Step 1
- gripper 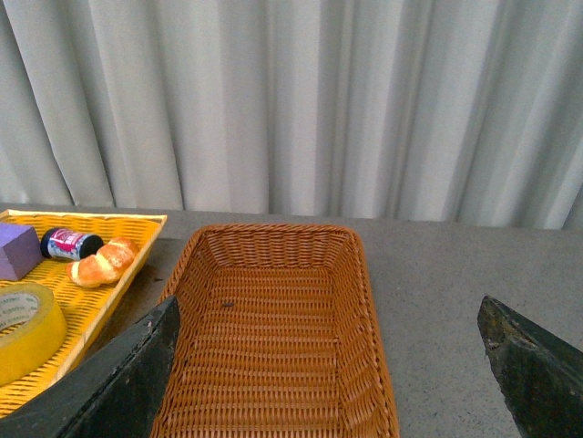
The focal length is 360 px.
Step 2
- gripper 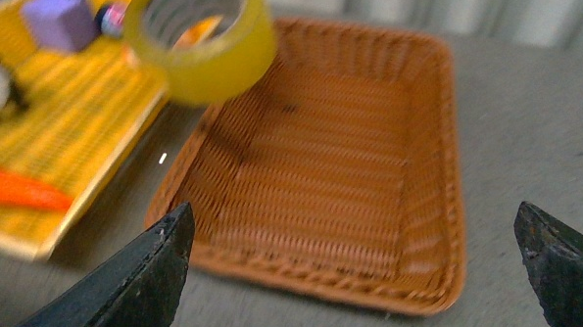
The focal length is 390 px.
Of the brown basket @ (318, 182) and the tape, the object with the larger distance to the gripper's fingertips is the brown basket.
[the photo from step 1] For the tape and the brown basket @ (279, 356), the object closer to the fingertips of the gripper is the brown basket.
